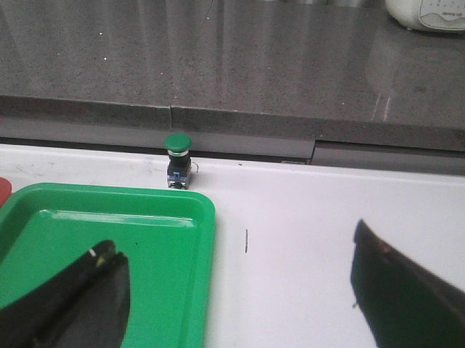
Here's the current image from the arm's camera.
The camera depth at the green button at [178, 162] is 50.0 cm.
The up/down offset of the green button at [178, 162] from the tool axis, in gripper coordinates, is 10.0 cm down.
